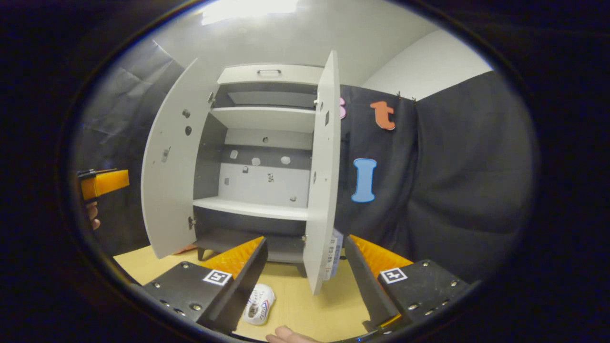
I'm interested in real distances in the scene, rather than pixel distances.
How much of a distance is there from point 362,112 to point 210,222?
1.272 metres

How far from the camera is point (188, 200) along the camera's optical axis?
0.445 meters

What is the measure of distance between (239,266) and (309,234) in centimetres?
39.3

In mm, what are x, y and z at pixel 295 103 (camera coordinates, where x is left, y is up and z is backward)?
(60, 464, -780)

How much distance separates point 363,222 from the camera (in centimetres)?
94.7

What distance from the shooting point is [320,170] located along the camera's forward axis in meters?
0.388

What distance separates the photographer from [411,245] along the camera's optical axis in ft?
2.660

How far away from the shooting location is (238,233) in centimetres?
66.9

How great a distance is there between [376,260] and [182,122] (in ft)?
1.977

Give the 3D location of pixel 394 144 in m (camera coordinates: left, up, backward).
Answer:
(-0.667, 0.263, -0.985)

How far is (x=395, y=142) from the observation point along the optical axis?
986 mm

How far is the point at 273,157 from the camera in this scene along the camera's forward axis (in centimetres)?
83.3

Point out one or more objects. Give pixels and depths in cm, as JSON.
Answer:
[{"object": "flat package", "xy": [333, 255], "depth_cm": 51.7}]

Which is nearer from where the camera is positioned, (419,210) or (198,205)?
(198,205)

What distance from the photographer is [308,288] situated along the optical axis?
1.399 feet

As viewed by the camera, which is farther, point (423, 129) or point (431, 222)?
point (423, 129)

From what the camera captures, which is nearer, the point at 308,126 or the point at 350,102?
the point at 308,126

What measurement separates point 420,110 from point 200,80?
1.550 m
